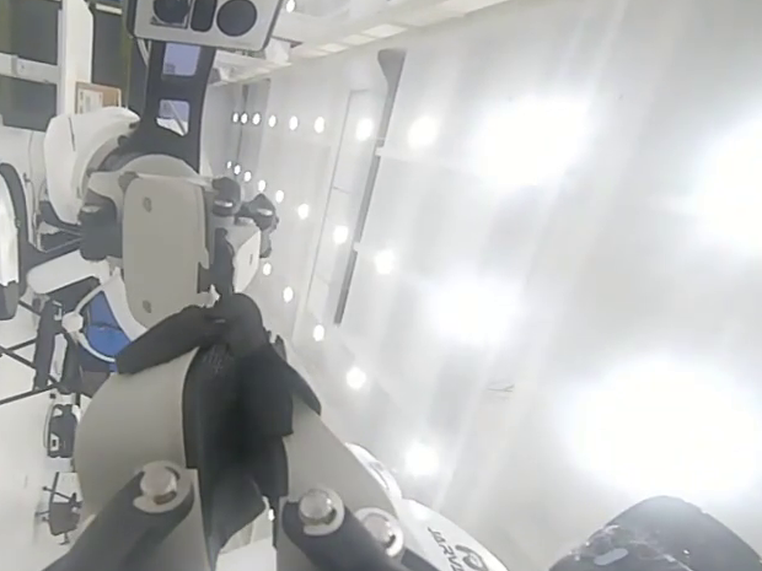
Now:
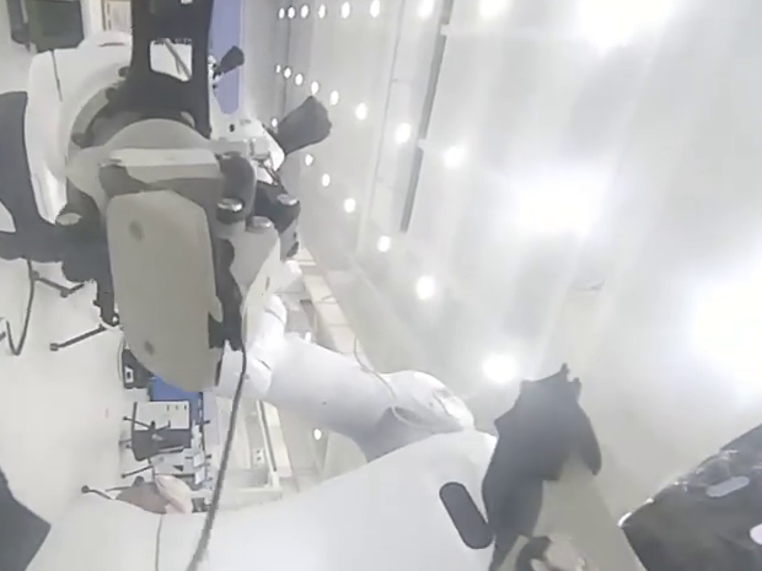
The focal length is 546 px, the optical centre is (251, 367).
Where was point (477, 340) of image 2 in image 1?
[402, 431]
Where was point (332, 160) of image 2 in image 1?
[275, 251]
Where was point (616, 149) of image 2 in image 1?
[522, 268]
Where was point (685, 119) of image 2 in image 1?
[578, 250]
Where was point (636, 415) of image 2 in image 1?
[542, 510]
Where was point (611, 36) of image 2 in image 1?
[518, 174]
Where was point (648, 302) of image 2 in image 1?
[551, 405]
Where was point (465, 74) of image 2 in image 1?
[396, 190]
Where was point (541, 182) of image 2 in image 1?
[460, 290]
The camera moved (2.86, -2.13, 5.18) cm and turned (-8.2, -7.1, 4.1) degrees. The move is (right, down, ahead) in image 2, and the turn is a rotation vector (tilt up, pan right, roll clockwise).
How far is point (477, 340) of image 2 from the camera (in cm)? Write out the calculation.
In image 1: (402, 431)
Lens distortion: small
Corrected for the turn = (402, 431) rotated by (8.2, 7.1, -4.1) degrees = (478, 340)
Shift in x = 478 − 477 = 1 px, too small to triangulate
Estimated depth ≈ 557.7 cm
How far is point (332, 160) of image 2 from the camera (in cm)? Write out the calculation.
In image 1: (275, 251)
Lens distortion: small
Corrected for the turn = (275, 251) rotated by (8.2, 7.1, -4.1) degrees = (334, 160)
Shift in x = 334 − 332 = 2 px, too small to triangulate
Estimated depth ≈ 682.3 cm
